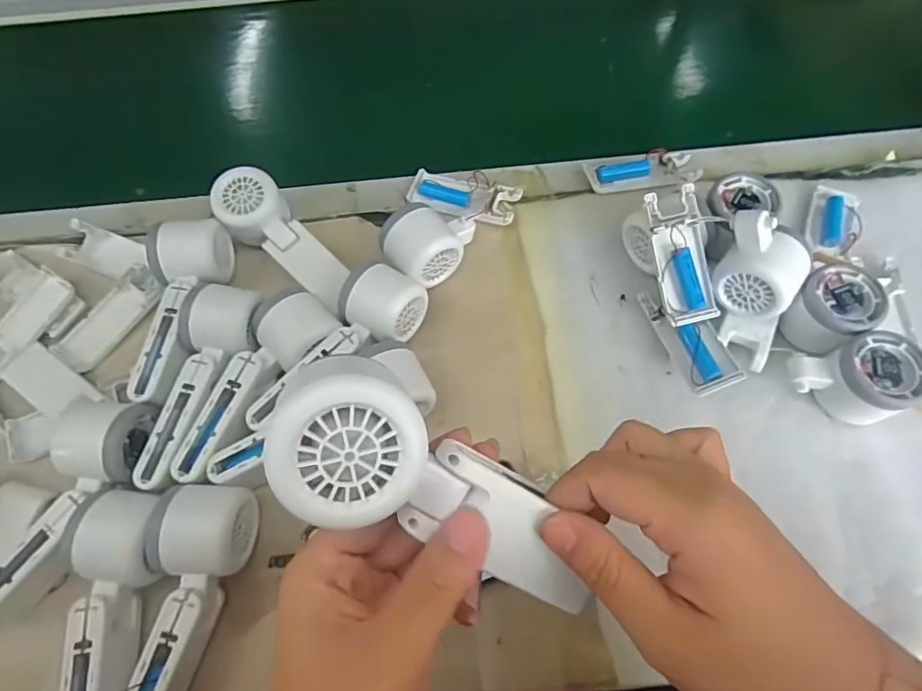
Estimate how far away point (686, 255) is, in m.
0.405
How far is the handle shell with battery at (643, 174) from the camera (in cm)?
50.2
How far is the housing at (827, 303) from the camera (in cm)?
41.7
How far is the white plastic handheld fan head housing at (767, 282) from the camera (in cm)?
40.5
